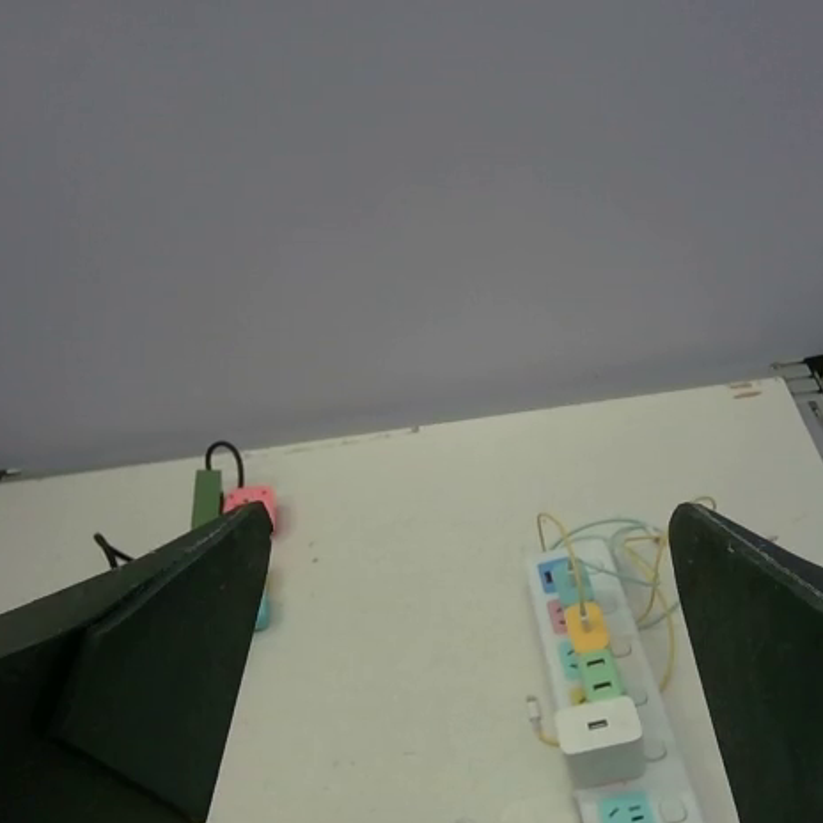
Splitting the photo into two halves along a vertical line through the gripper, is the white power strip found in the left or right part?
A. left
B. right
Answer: B. right
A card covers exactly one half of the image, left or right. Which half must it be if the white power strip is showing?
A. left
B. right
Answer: A. left
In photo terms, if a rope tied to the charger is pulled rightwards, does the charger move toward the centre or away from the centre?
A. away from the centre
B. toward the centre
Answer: A. away from the centre
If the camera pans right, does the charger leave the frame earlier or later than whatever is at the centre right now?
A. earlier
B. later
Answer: B. later
